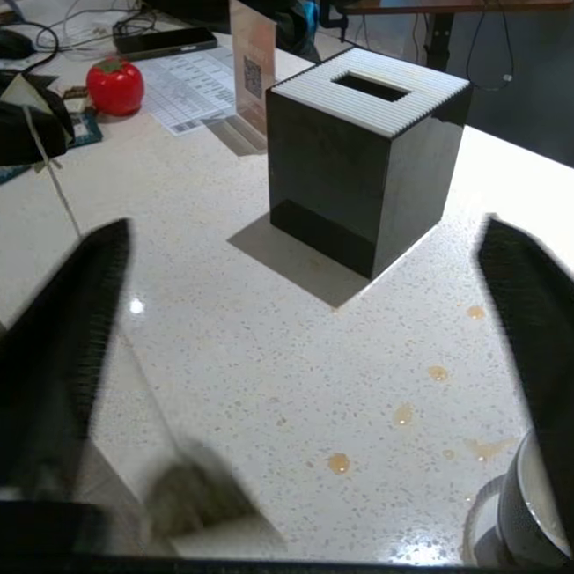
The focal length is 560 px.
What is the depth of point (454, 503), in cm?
37.9
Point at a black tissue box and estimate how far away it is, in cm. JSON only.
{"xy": [364, 152], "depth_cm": 46.9}
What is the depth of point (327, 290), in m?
0.542
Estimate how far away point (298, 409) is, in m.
0.442
